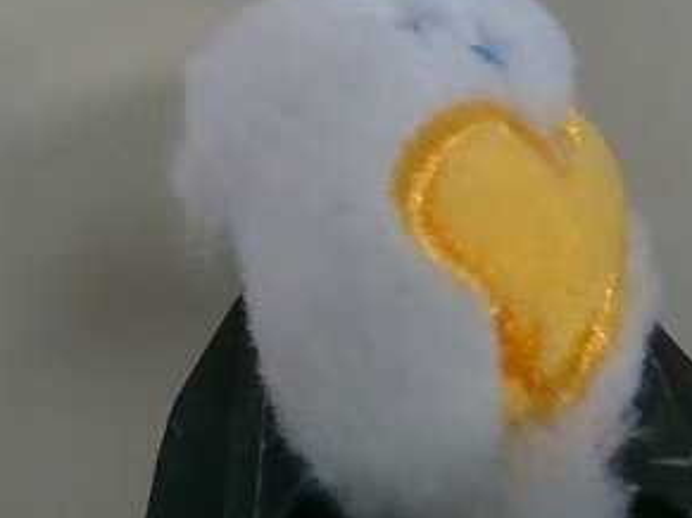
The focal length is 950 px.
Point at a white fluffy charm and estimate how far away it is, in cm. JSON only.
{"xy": [410, 188], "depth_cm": 6.4}
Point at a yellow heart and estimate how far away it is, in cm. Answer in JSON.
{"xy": [519, 212], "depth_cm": 6.6}
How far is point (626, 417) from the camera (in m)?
0.066
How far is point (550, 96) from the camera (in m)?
0.074
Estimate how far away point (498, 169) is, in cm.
6.7
